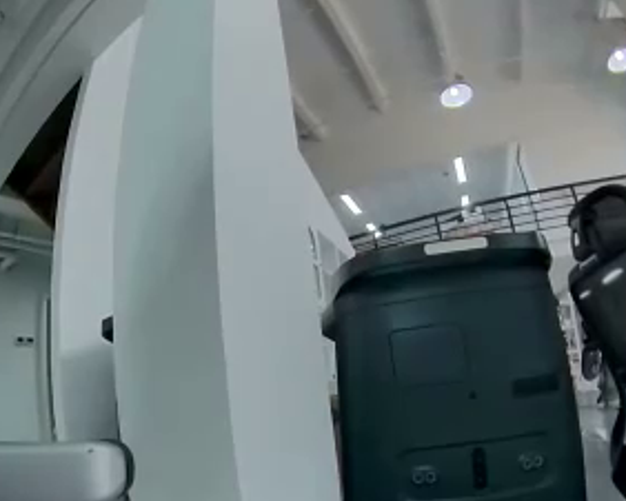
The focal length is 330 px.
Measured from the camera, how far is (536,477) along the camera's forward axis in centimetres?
50.1

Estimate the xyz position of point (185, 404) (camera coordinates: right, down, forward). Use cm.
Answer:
(-13.7, 15.8, 31.3)

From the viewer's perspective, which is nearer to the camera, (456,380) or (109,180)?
(456,380)

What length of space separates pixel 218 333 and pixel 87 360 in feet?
3.177

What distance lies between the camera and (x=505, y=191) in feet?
19.628

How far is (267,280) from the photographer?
1.378 ft

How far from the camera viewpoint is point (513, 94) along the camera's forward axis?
5550mm

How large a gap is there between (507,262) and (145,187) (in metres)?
0.677

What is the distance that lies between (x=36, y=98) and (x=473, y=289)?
214.2 cm

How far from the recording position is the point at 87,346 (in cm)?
98.1

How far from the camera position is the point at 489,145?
571.5 cm

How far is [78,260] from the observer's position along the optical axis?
107.0 cm

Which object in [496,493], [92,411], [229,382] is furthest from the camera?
[92,411]

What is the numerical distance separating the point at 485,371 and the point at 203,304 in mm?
562

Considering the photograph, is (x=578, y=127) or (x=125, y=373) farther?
(x=578, y=127)

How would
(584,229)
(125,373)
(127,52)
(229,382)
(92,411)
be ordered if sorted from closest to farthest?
1. (229,382)
2. (125,373)
3. (584,229)
4. (92,411)
5. (127,52)

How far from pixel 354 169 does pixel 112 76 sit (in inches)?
210.65

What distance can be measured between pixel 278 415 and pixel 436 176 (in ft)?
21.677

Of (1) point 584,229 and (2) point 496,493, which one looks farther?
(1) point 584,229

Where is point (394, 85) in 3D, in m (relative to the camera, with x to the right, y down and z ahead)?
(1.374, -2.908, 5.776)

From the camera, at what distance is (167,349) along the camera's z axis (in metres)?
0.344

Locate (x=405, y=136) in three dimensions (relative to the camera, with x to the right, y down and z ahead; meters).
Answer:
(1.668, -2.144, 6.210)

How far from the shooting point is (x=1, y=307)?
8.568 ft
